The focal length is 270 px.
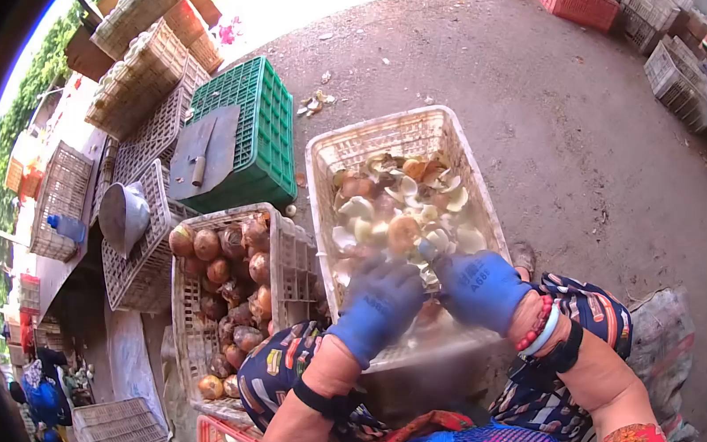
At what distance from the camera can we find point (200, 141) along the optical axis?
73.7cm

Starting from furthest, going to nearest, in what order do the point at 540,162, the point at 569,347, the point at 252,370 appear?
the point at 540,162 > the point at 252,370 > the point at 569,347

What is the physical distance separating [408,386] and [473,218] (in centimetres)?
51.6

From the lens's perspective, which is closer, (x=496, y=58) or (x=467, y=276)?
(x=467, y=276)

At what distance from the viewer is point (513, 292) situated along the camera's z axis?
25.9 centimetres

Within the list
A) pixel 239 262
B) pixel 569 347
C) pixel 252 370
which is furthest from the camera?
pixel 239 262

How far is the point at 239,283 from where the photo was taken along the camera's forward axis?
2.229 feet

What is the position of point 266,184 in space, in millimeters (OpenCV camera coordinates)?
(-259, -109, 777)

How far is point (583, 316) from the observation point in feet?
0.88

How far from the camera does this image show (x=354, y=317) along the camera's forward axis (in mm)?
298

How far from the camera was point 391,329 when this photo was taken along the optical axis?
29.1 cm

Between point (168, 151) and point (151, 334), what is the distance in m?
0.83

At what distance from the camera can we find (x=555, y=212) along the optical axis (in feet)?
2.35

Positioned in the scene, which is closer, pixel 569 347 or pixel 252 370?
pixel 569 347

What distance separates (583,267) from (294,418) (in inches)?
35.55

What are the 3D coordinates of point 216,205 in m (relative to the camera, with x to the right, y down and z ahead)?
(-0.440, -0.057, 0.795)

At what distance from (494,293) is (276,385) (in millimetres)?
308

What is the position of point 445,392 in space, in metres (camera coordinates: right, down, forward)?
(0.244, 0.474, 0.616)

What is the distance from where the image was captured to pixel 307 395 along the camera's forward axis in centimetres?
27.0

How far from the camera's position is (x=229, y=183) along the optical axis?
2.328ft

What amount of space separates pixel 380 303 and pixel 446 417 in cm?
23.7

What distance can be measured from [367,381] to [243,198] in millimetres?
687

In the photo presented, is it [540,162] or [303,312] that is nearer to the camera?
[303,312]
